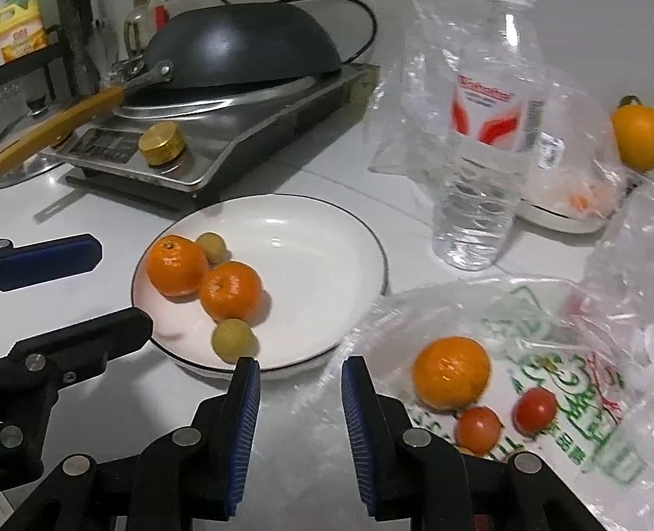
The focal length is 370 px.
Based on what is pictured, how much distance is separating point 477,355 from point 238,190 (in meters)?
0.296

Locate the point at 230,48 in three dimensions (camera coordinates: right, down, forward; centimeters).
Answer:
(-11.0, -25.9, 37.6)

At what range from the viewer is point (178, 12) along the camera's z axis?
53.9 centimetres

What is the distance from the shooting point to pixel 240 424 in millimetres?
85

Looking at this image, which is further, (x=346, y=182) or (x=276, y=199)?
(x=346, y=182)

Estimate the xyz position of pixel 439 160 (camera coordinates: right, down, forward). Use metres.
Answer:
(0.116, -0.106, 0.356)

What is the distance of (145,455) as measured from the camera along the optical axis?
0.067 meters

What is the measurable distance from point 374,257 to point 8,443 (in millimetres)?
235

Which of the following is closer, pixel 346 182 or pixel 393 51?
pixel 346 182

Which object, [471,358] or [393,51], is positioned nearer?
[471,358]

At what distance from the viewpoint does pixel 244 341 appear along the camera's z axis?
20.9 cm

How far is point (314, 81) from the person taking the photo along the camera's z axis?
16.82 inches

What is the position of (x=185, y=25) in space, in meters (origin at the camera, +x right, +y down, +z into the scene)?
(-0.176, -0.311, 0.379)

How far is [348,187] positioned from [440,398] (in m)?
0.263

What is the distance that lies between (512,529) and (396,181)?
383mm

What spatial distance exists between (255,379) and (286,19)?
1.531ft

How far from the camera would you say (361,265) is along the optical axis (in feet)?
0.868

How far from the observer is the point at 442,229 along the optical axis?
0.953ft

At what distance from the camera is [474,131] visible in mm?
227

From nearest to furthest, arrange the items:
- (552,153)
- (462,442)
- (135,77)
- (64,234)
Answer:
(462,442)
(552,153)
(64,234)
(135,77)

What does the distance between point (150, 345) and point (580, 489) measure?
29.7 cm

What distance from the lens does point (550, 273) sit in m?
0.294

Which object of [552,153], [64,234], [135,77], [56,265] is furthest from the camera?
[135,77]
